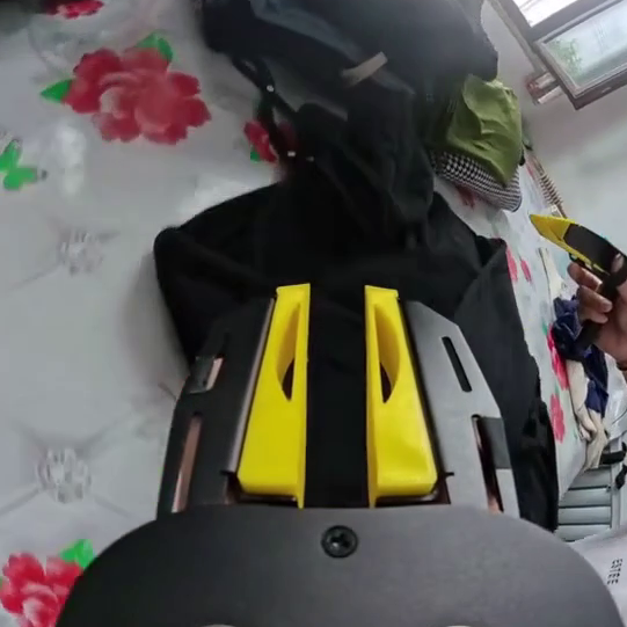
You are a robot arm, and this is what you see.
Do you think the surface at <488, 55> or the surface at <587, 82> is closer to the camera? The surface at <488, 55>.
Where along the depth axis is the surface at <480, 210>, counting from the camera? 66.8 cm.
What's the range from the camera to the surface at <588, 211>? 140.1 cm.
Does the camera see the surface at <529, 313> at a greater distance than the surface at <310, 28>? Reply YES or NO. YES.
